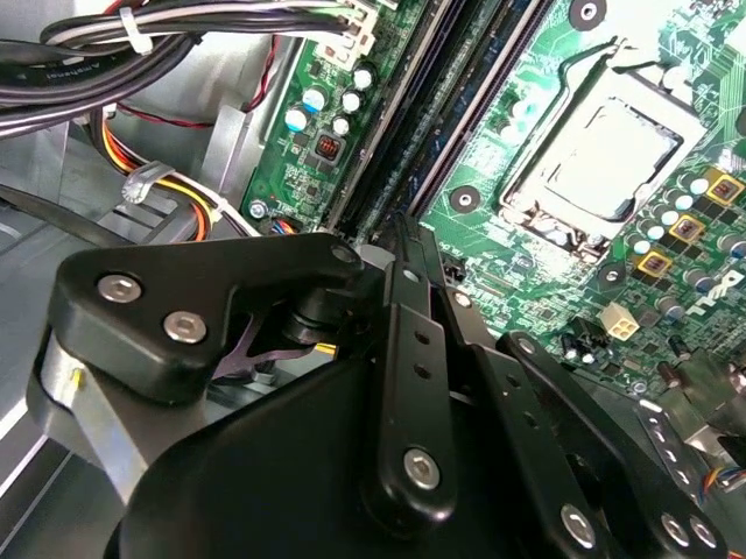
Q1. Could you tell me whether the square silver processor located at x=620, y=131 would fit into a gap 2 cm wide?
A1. nope

